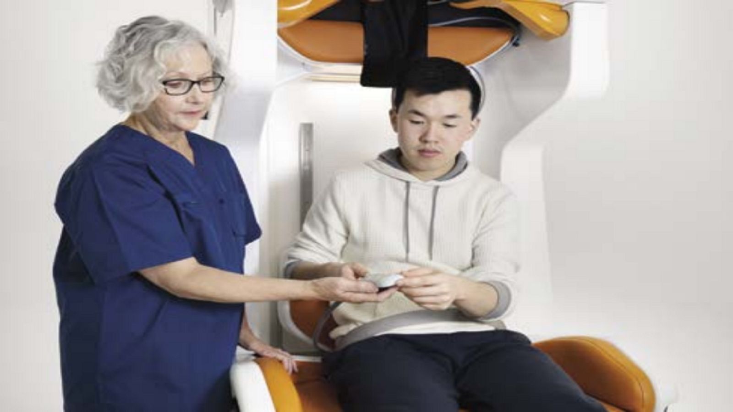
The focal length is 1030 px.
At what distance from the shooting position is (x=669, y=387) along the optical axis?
1701mm

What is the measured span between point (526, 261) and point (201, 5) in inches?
45.0

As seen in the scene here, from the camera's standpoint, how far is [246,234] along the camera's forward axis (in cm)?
179

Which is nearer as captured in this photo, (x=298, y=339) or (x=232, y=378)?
(x=232, y=378)

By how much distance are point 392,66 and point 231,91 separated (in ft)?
1.37

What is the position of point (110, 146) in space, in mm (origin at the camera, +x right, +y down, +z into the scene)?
(-378, -88, 1523)

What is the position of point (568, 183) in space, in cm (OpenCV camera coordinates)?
(56, -6, 286)

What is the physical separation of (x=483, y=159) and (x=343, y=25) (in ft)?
1.42

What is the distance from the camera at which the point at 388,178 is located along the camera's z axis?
1.88 metres

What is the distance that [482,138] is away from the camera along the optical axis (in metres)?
2.21

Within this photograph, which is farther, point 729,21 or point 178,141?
point 729,21

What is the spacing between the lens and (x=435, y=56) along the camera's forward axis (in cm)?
206

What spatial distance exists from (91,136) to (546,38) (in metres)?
1.18

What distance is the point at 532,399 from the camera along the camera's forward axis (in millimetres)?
1582

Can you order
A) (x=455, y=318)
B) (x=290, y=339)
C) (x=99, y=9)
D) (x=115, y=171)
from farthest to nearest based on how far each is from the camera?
(x=99, y=9) → (x=290, y=339) → (x=455, y=318) → (x=115, y=171)

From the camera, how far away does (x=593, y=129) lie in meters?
2.86

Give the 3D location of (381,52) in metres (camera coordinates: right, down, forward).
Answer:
(0.03, -0.30, 2.01)

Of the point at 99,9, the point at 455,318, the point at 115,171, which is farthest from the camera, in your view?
the point at 99,9

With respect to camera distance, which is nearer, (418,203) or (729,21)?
(418,203)

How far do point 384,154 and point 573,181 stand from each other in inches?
43.2

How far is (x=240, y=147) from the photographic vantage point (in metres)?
1.84

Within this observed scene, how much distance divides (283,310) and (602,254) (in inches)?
48.5

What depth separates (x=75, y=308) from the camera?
61.9 inches
